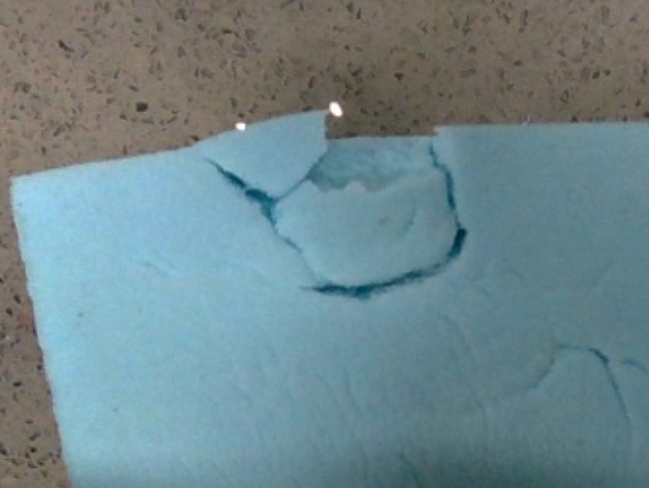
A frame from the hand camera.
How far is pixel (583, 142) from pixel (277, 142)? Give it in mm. 25mm
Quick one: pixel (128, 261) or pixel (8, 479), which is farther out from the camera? pixel (8, 479)
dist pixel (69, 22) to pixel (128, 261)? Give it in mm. 154mm
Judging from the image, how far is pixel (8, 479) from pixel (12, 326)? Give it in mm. 38mm
